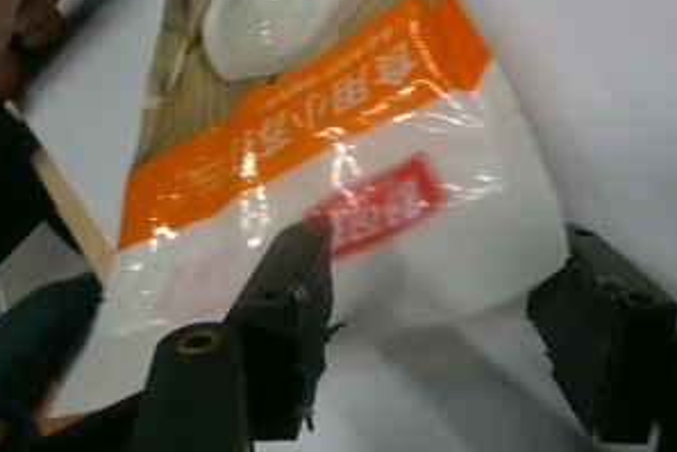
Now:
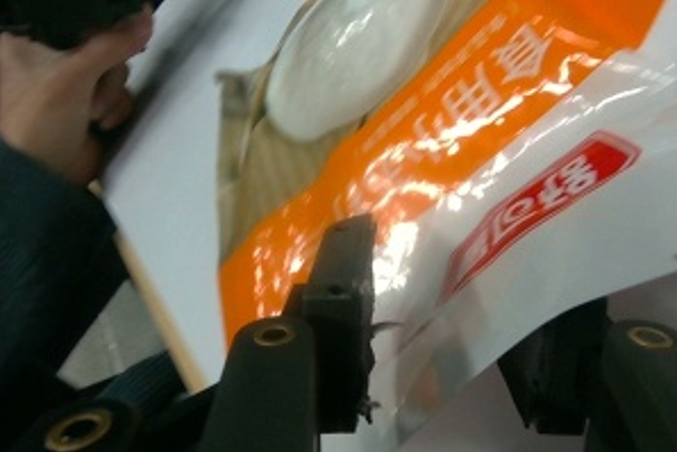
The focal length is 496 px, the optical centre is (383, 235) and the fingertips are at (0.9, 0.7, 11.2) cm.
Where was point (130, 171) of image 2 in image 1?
[54, 91]
